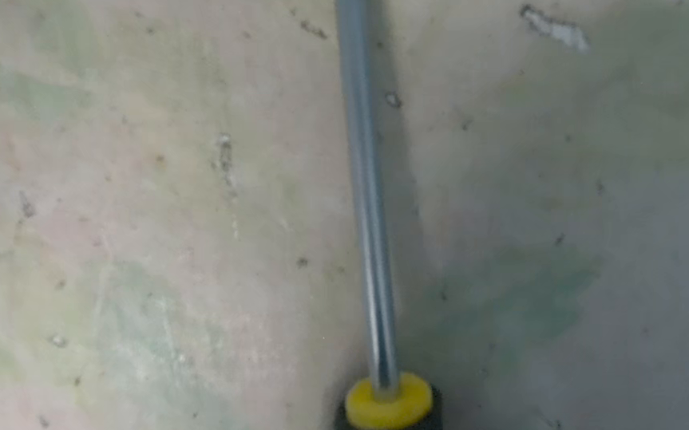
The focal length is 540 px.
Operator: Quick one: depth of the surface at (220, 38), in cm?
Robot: 9.0
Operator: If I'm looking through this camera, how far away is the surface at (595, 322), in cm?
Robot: 9.4
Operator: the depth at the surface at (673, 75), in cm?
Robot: 8.1
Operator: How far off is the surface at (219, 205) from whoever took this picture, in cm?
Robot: 9.7
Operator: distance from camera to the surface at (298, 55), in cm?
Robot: 8.9
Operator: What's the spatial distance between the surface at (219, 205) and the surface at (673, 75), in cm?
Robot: 7.9
